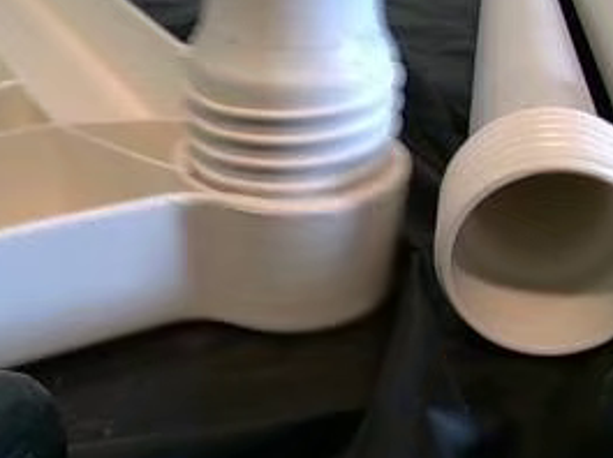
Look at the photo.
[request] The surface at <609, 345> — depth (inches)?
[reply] Estimated at 7.1in.
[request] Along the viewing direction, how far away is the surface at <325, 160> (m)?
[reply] It's 0.185m away.
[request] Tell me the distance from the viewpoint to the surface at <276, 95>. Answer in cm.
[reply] Estimated at 18.0cm.
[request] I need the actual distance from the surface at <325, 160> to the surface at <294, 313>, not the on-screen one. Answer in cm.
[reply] I get 3.2cm.
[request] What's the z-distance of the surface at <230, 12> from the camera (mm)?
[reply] 181mm or so.
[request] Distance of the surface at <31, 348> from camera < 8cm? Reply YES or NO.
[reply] NO
